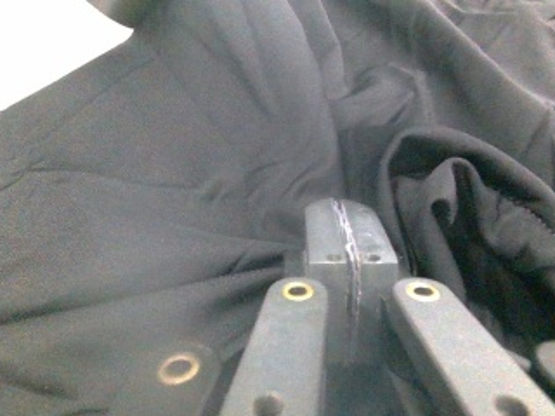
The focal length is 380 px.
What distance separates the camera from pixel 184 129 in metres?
0.172

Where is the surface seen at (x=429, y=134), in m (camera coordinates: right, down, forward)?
(0.058, -0.028, 0.140)

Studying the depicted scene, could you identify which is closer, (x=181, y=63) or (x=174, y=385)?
(x=174, y=385)

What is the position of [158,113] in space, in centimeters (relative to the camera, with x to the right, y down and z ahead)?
(-5.3, -4.2, 17.2)

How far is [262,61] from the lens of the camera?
0.176 m

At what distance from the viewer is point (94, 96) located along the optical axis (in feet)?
0.561

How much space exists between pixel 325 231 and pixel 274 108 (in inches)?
3.76

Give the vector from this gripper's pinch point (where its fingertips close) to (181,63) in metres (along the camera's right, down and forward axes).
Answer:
(-0.061, -0.073, 0.065)

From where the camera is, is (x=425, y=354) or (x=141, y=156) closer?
(x=425, y=354)

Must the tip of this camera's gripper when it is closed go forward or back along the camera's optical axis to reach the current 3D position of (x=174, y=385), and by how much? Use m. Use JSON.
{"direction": "back", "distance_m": 0.060}

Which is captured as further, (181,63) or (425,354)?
(181,63)

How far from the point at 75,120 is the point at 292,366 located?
0.513 ft

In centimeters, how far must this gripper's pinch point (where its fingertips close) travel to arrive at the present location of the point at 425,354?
5.7

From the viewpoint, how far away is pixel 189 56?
0.177 meters

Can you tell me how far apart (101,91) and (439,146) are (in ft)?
0.479

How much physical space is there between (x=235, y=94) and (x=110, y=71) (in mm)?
57

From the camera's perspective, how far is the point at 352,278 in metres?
0.080

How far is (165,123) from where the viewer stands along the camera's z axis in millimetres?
171

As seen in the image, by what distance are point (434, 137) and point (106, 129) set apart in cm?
13.6

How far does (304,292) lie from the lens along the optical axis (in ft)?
0.238

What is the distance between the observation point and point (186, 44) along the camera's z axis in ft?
0.585

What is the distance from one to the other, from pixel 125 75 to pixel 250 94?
0.057 meters

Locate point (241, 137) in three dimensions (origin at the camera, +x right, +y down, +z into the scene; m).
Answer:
(-0.016, -0.032, 0.171)

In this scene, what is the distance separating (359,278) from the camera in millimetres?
80
